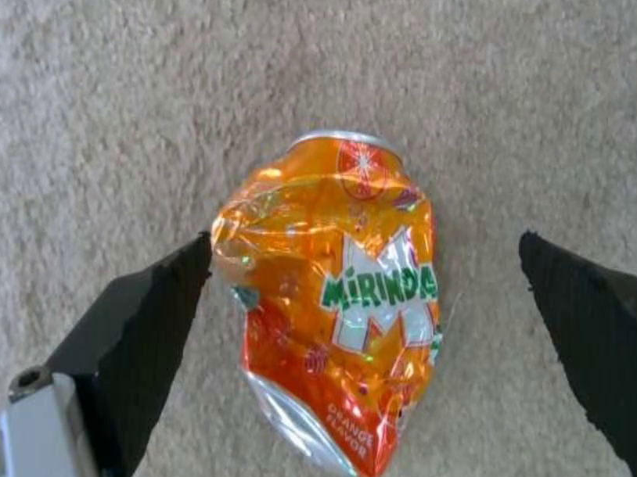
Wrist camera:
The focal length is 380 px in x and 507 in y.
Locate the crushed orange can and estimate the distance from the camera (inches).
[336, 303], 5.2in
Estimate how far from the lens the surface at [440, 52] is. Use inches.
6.5in
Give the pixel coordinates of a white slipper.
This photo doesn't show any white slipper.
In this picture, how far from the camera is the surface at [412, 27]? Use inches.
6.6in
